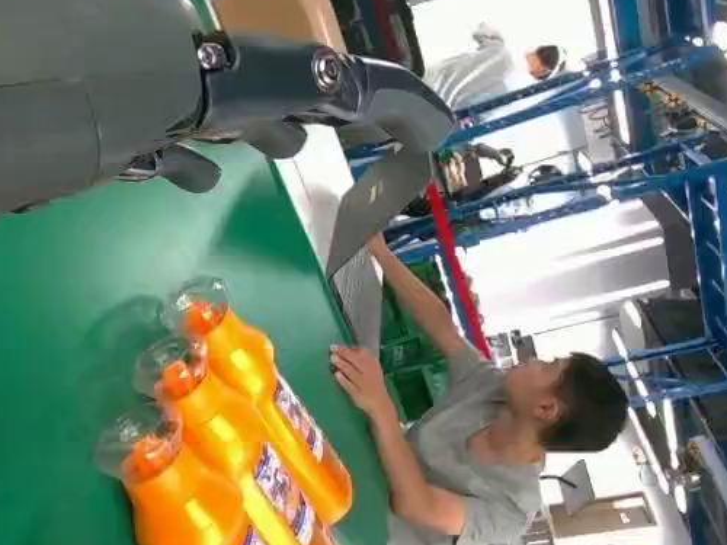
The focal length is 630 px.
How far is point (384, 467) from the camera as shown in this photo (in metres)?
1.044

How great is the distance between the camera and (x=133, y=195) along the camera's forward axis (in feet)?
1.747

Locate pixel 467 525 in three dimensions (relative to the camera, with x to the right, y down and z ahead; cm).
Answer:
(18.6, 45.7, 111.4)

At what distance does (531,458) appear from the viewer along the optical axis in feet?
3.749

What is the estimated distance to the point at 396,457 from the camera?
40.75 inches

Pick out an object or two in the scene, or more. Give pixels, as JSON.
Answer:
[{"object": "bottles", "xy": [229, 537]}]

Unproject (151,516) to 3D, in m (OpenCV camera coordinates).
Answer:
(-0.134, 0.155, 0.377)

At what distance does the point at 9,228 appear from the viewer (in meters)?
0.381

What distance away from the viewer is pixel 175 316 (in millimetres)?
514

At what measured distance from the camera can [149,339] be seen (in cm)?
48.9

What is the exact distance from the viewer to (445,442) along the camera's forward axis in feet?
3.938
